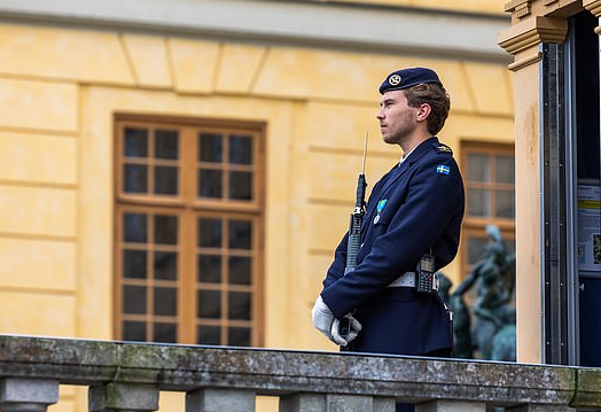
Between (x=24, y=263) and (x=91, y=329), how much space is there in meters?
0.70

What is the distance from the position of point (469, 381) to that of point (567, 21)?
4.21 meters

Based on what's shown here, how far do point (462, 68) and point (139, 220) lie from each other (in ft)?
9.98

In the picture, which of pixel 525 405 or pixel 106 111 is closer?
pixel 525 405

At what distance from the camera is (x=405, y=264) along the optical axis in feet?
50.8

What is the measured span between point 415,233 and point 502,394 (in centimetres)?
161

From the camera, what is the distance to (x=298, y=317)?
3605 centimetres

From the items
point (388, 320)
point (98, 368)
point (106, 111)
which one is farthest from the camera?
point (106, 111)

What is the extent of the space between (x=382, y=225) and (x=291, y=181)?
67.5 ft

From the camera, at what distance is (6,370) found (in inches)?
516

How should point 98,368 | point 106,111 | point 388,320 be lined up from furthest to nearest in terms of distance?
1. point 106,111
2. point 388,320
3. point 98,368

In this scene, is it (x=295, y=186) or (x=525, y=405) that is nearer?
(x=525, y=405)

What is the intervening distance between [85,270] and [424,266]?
19906 mm

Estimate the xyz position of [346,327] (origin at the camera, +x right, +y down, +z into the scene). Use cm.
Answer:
(15, 40, 1567)

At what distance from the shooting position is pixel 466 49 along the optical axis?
36.9m

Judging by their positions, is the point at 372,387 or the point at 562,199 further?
the point at 562,199

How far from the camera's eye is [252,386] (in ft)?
44.2

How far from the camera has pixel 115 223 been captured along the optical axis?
3583cm

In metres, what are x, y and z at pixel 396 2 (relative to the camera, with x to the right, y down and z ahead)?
(0.74, -1.58, 36.94)

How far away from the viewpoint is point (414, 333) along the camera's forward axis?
15629 millimetres

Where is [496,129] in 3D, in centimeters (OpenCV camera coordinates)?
(154, -60, 3734)

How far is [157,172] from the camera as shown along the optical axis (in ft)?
118

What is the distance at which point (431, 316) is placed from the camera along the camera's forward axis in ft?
51.7
